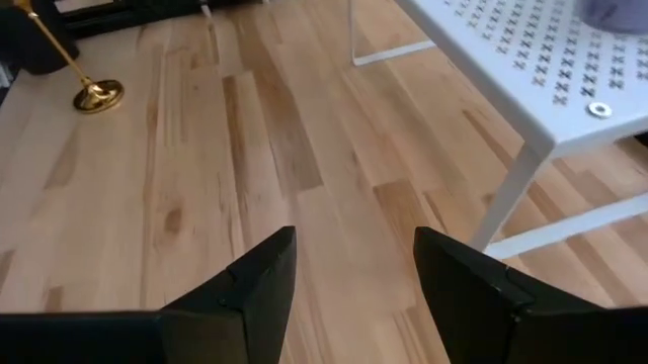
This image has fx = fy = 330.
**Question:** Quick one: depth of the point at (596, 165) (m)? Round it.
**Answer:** 0.32 m

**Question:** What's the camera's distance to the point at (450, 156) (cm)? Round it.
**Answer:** 35 cm

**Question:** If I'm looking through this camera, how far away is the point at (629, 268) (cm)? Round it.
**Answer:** 26 cm

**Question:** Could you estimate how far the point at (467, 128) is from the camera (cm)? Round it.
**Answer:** 37 cm

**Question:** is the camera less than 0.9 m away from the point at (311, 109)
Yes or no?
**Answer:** yes

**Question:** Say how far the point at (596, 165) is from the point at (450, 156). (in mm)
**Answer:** 141 mm

